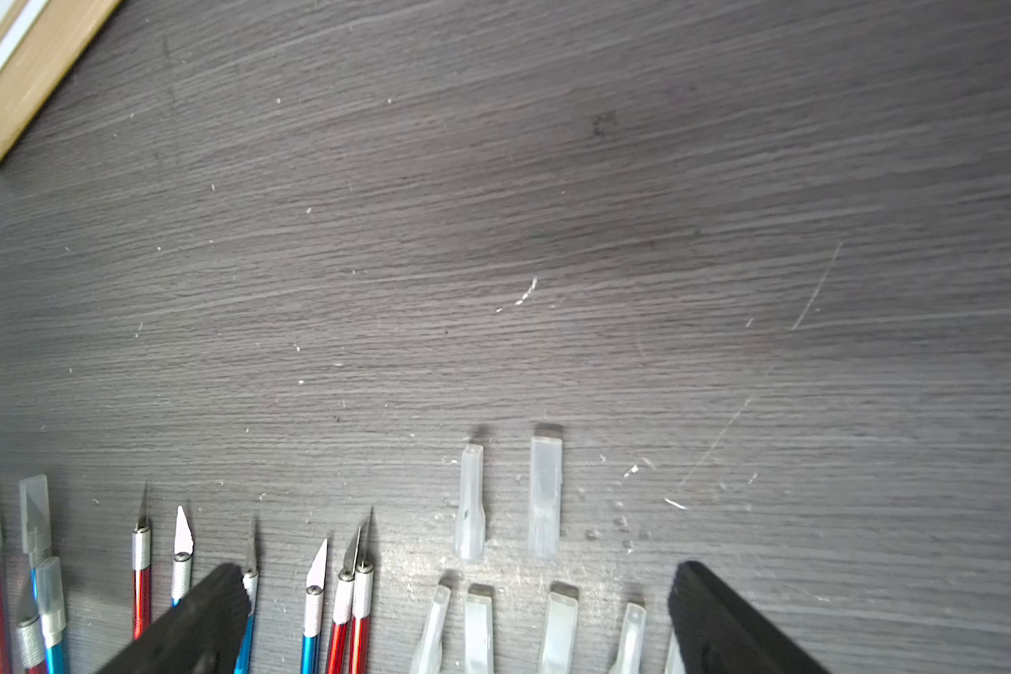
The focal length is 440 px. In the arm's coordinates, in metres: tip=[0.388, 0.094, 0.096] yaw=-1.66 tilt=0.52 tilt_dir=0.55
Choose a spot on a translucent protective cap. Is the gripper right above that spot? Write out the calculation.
Translucent protective cap: at (426, 663)
Going straight down, the gripper lands at: (539, 461)
Gap right in the image ≈ -0.047 m
Gap up in the image ≈ -0.089 m
Image right, in the arm's axes = (cos(yaw), sin(yaw)) = (cos(-1.66), sin(-1.66)) = (-0.089, -0.996)
Image up, in the arm's axes = (-sin(yaw), cos(yaw)) = (0.996, -0.089)
Move = gap right × image right + gap up × image up = -0.047 × (-0.089, -0.996) + (-0.089) × (0.996, -0.089) = (-0.084, 0.055) m
Target = tip + move = (0.388, 0.094) + (-0.084, 0.055) = (0.304, 0.149) m
Distance to move = √((-0.084)² + 0.055²) = 0.100 m
Lined up (within 0.02 m)? 0.100 ≥ 0.02, so no
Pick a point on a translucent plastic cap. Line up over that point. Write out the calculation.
Translucent plastic cap: at (548, 447)
Going straight down, the gripper lands at: (539, 461)
Gap right in the image ≈ 0.004 m
Gap up in the image ≈ 0.005 m
Image right, in the arm's axes = (cos(yaw), sin(yaw)) = (cos(-1.66), sin(-1.66)) = (-0.089, -0.996)
Image up, in the arm's axes = (-sin(yaw), cos(yaw)) = (0.996, -0.089)
Move = gap right × image right + gap up × image up = 0.004 × (-0.089, -0.996) + 0.005 × (0.996, -0.089) = (0.005, -0.004) m
Target = tip + move = (0.388, 0.094) + (0.005, -0.004) = (0.393, 0.090) m
Distance to move = √(0.005² + (-0.004)²) = 0.006 m
Lined up before moving (within 0.02 m)? 0.006 < 0.02, so yes
